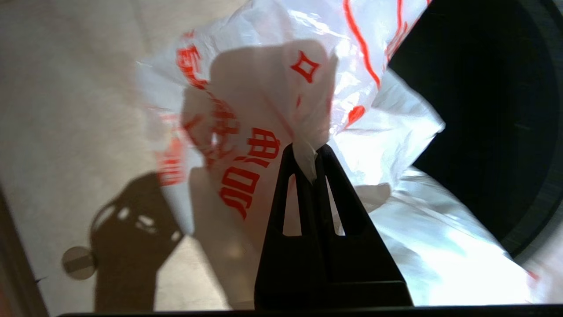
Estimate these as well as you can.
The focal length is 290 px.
The range from the camera to pixel column 65, row 62 is 454 mm.
Pixel column 162, row 15 has a depth from the camera of 448 mm.
The camera's distance to pixel column 85, row 289 comes out to 498 mm.
Pixel column 125, row 85 and pixel column 85, row 289 sit about 359 mm from each other.
Pixel column 43, row 200 sits 481 mm from the camera.
